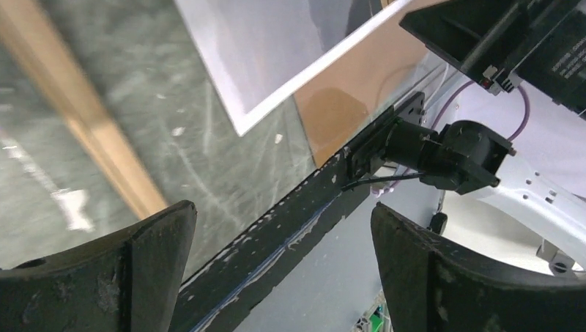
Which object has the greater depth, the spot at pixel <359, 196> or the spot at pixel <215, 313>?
the spot at pixel <359, 196>
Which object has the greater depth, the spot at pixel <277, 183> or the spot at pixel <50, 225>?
the spot at pixel <277, 183>
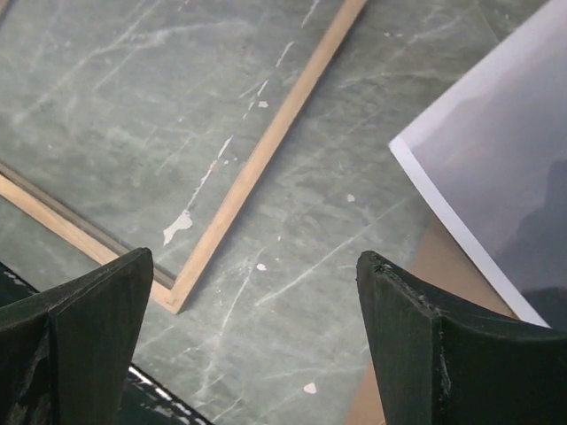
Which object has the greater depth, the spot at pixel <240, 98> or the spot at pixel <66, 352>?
the spot at pixel <240, 98>
